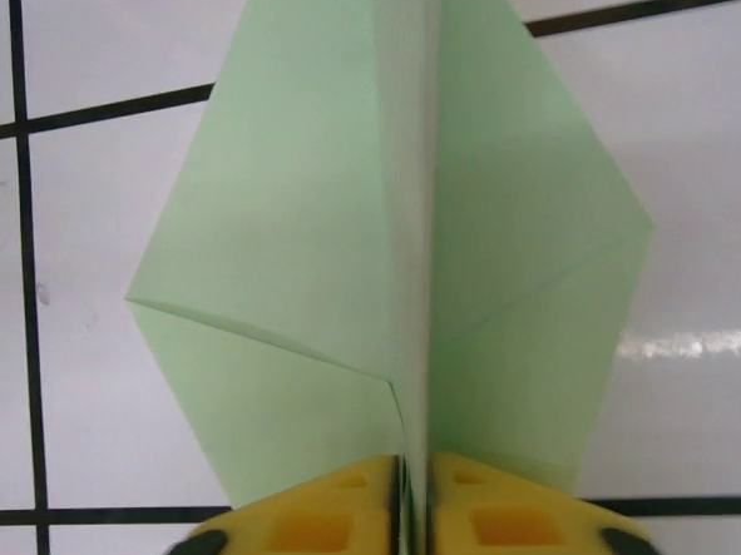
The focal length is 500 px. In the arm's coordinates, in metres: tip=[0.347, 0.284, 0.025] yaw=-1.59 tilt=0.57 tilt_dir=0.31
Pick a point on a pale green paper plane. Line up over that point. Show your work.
Pale green paper plane: at (394, 257)
Where the gripper would land: (423, 462)
Error right in the picture ≈ -0.005 m
Error up in the picture ≈ 0.044 m
Picture right, in the arm's axes = (cos(yaw), sin(yaw)) = (cos(-1.59), sin(-1.59)) = (-0.019, -1.000)
Picture up, in the arm's axes = (-sin(yaw), cos(yaw)) = (1.000, -0.019)
Move = error right × picture right + error up × picture up = -0.005 × (-0.019, -1.000) + 0.044 × (1.000, -0.019) = (0.044, 0.004) m
Target = tip + move = (0.347, 0.284) + (0.044, 0.004) = (0.391, 0.288) m
Distance to move = √(0.044² + 0.004²) = 0.044 m
Lined up before moving (within 0.02 m)? 0.044 ≥ 0.02, so no
